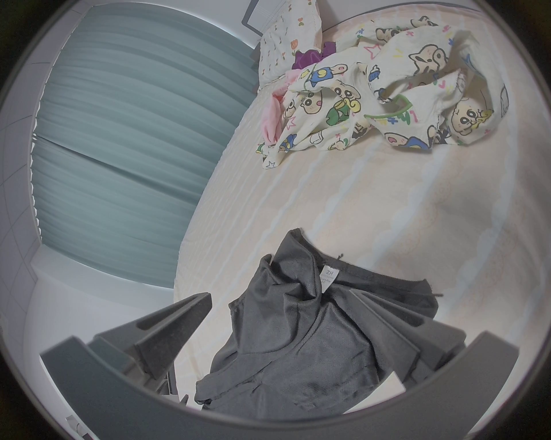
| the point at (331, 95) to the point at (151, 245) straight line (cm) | 217 |
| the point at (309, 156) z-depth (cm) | 25 |
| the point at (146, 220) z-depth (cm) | 134 |
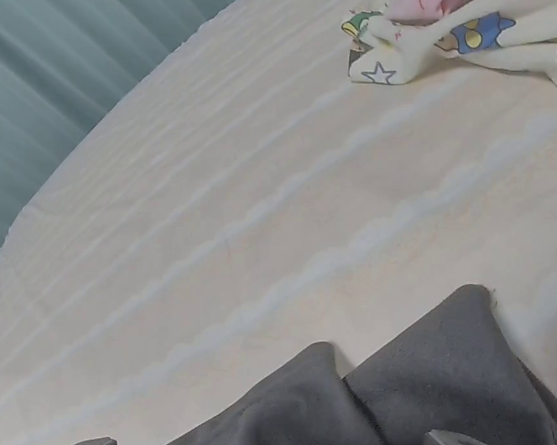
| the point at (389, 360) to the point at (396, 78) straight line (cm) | 21 |
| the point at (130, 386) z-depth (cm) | 21 |
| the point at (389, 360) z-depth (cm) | 12 |
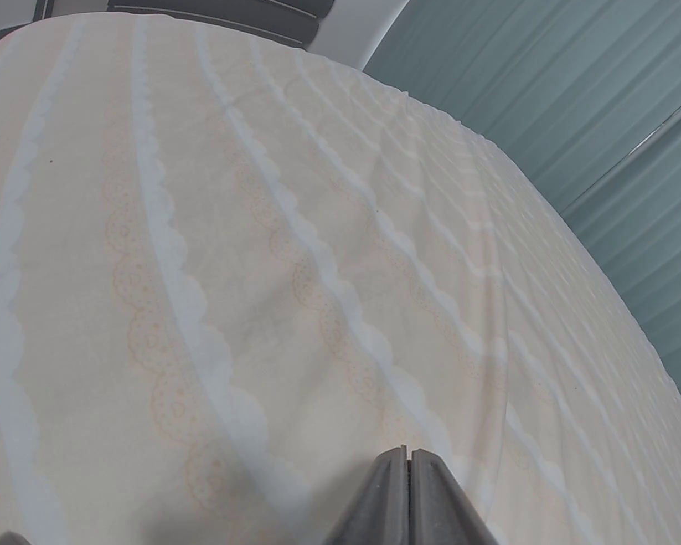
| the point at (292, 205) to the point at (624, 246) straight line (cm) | 152 |
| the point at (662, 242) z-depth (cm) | 79 |
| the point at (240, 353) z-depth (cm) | 12 |
